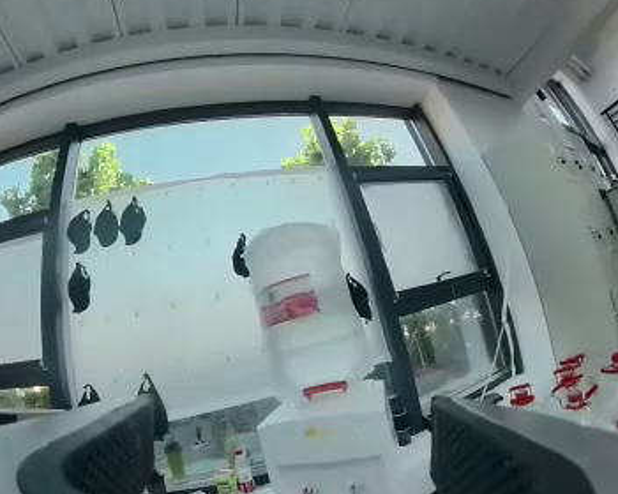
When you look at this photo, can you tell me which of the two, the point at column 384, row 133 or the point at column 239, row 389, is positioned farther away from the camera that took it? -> the point at column 384, row 133
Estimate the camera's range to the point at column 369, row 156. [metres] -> approximately 1.89 m
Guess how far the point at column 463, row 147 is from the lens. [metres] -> approximately 1.79 m
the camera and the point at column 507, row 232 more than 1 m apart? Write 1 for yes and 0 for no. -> 1
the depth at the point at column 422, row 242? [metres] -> approximately 1.66 m
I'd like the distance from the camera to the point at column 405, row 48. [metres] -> approximately 1.81 m
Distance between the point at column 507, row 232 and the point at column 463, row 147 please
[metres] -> approximately 0.68 m
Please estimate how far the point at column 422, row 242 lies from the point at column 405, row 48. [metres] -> approximately 1.52 m
